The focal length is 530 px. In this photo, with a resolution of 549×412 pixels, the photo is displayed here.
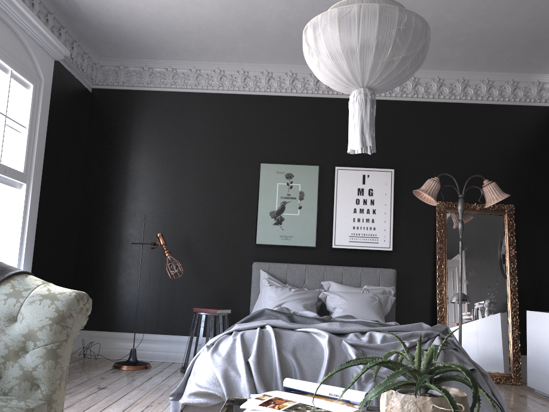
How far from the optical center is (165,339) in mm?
6642

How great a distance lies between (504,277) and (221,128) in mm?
4066

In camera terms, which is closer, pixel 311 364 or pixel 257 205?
pixel 311 364

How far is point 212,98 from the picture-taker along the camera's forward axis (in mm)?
7108

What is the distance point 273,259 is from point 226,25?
2.87 meters

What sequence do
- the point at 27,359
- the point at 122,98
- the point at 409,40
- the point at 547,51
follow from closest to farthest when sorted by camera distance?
the point at 27,359 → the point at 409,40 → the point at 547,51 → the point at 122,98

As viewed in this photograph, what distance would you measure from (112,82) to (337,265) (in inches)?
152

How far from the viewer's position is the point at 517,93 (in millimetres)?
6945

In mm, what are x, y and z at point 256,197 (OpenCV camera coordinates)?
(-233, -116, 6893)

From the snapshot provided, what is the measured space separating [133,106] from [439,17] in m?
3.99

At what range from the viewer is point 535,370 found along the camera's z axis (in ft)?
18.9

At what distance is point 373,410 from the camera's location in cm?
207

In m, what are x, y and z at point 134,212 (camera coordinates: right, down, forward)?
(-1.83, 0.09, 6.91)

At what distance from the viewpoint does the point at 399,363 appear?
1.49m

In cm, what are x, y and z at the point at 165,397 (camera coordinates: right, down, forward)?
(-95, 168, 461)

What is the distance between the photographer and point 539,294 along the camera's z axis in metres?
6.60

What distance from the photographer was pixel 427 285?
6.66 metres

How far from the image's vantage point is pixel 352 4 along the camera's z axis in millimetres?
3078

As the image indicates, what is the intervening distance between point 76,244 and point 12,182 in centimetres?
187

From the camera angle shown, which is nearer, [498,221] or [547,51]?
[547,51]

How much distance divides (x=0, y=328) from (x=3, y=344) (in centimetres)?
8

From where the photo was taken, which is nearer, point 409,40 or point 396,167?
point 409,40

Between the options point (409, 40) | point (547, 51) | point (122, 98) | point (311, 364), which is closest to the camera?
point (409, 40)
